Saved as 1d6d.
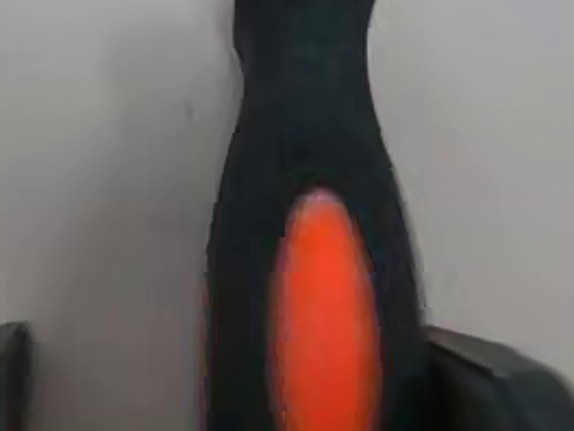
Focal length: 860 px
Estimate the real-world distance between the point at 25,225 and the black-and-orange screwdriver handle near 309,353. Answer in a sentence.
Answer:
Measured in 3D, the distance from the point at 25,225 to the black-and-orange screwdriver handle near 309,353 is 1.7 inches.
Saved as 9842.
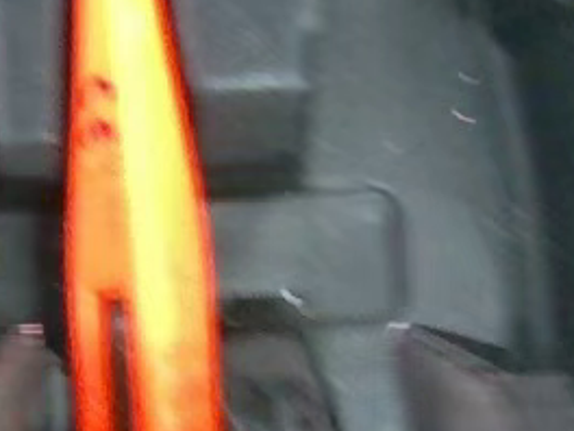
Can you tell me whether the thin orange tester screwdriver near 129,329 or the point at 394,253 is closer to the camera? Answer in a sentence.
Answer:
Of the thin orange tester screwdriver near 129,329 and the point at 394,253, the camera is closer to the thin orange tester screwdriver near 129,329.
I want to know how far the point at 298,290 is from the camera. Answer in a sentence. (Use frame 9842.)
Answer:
Relative to the camera, the point at 298,290 sits at a depth of 4.8 inches.
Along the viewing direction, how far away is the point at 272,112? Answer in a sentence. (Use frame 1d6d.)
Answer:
Relative to the camera, the point at 272,112 sits at a depth of 3.8 inches.
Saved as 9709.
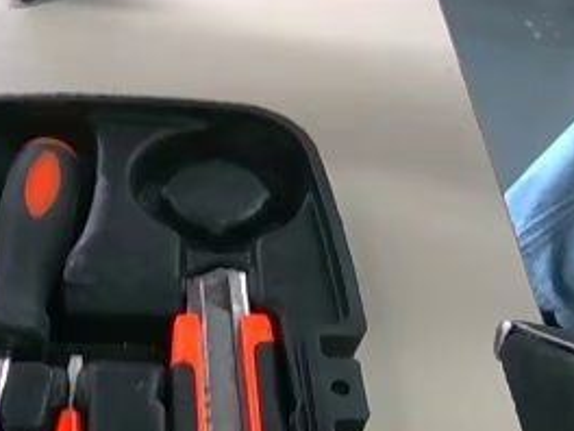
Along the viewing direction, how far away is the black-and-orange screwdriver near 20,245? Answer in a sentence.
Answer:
The camera's distance to the black-and-orange screwdriver near 20,245 comes out to 9.8 inches.
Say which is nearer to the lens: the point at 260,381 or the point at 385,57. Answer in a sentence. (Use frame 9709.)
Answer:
The nearer to the camera, of the point at 260,381 and the point at 385,57, is the point at 260,381.
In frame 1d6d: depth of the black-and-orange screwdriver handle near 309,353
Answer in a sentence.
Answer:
The distance between the lens and the black-and-orange screwdriver handle near 309,353 is 3.3 inches.
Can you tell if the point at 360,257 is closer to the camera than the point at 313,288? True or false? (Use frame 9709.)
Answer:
False.
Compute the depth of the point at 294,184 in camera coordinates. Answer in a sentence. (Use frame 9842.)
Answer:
The depth at the point at 294,184 is 4.8 inches.
